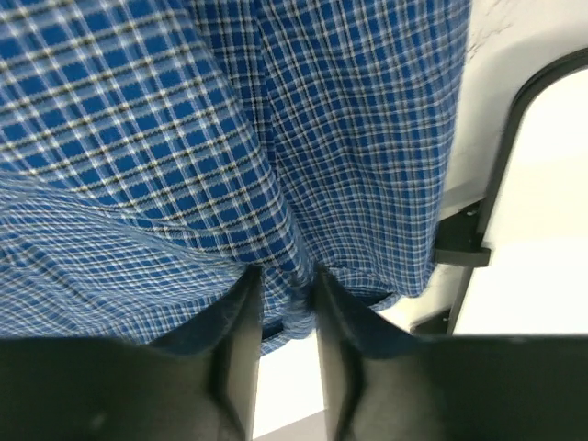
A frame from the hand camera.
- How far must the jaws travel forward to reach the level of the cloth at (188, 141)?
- 0.008 metres
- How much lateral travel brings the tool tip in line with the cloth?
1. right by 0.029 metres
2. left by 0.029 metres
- 2.
